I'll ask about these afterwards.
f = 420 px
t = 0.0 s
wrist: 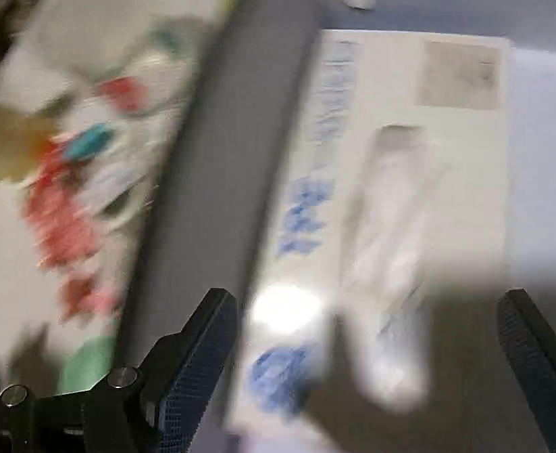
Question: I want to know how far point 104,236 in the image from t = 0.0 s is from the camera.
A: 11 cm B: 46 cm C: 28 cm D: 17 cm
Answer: C

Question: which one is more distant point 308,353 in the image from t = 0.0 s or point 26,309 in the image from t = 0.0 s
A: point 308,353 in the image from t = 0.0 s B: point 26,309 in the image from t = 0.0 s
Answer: B

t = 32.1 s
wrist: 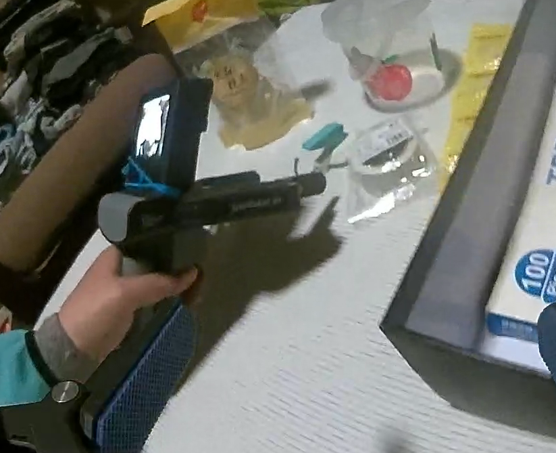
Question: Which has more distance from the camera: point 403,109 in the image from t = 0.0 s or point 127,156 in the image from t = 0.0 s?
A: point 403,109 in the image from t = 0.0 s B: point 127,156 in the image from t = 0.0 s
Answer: B

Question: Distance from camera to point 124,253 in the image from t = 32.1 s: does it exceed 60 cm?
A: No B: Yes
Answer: A

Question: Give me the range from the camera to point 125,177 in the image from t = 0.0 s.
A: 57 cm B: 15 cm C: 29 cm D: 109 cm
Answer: C

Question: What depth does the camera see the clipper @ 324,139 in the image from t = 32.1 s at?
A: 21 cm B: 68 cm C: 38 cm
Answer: C

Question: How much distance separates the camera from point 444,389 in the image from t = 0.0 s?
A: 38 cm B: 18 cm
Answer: B

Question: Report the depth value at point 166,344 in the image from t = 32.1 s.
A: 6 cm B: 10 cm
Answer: B

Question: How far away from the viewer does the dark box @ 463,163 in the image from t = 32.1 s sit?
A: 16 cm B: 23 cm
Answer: A

